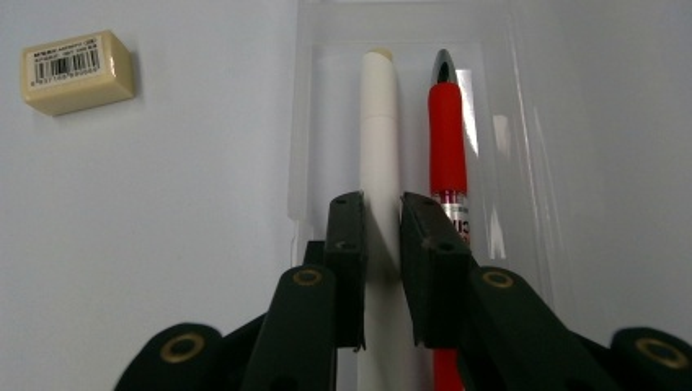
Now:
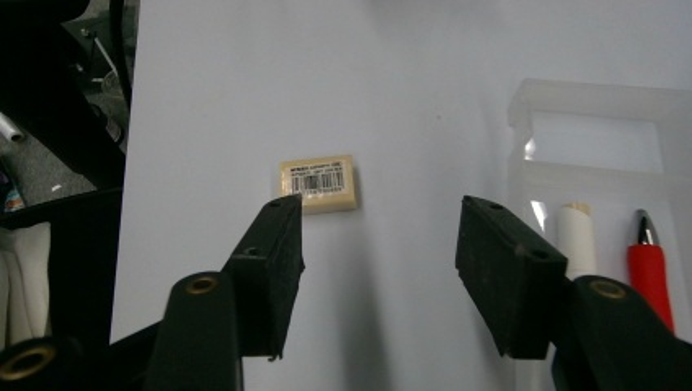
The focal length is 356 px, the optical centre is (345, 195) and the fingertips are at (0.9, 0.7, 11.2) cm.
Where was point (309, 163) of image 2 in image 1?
[58, 45]
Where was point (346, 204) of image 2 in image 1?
[110, 89]
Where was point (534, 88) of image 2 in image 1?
out of view
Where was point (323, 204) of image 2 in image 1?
[77, 92]
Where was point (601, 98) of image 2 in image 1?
out of view
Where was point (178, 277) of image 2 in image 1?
out of view
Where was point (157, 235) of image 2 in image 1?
out of view
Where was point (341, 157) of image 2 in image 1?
[97, 33]
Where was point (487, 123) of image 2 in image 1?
out of view
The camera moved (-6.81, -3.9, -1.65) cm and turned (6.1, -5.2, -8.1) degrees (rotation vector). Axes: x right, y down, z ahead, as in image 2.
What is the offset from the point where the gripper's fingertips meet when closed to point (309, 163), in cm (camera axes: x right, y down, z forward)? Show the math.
In image 1: (58, 45)
Lens distortion: small
Without the rotation = (58, 45) rotated by (-6.1, 5.2, 8.1) degrees = (136, 63)
Shift in x = 136 − 309 = -173 px
Pixels from centre = 136 − 345 = -209 px
Depth = (focal length × move right − pixels from centre × move ahead) / shift = (356 × (-6.81) − (-209) × (-1.65)) / (-173) = (-2424.36 − 344.85) / (-173) = -2769.21 / (-173) = 16.0 cm
Right of the camera = (x − centre x) × depth / focal length = (309 − 345) × 16.0 / 356 = -1.6 cm
Down from the camera = (y − centre y) × depth / focal length = (163 − 195) × 16.0 / 356 = -1.4 cm
Offset = (right, down, depth) − fingertips = (-1.6, -1.4, 16.0) − (0.9, 0.7, 11.2) = (-2.5, -2.1, 4.8) cm
Between the fingers? no
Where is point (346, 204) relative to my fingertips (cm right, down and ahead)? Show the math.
In image 1: (110, 89)
Lens distortion: small
Without the rotation = (110, 89) rotated by (-6.1, 5.2, 8.1) degrees = (173, 106)
Shift in x = 173 − 346 = -173 px
Pixels from centre = 173 − 345 = -172 px
Depth = (focal length × move right − pixels from centre × move ahead) / shift = (356 × (-6.81) − (-172) × (-1.65)) / (-173) = (-2424.36 − 283.8) / (-173) = -2708.16 / (-173) = 15.7 cm
Right of the camera = (x − centre x) × depth / focal length = (346 − 345) × 15.7 / 356 = 0.0 cm
Down from the camera = (y − centre y) × depth / focal length = (204 − 195) × 15.7 / 356 = 0.4 cm
Offset = (right, down, depth) − fingertips = (0.0, 0.4, 15.7) − (0.9, 0.7, 11.2) = (-0.9, -0.3, 4.5) cm
Between the fingers? no
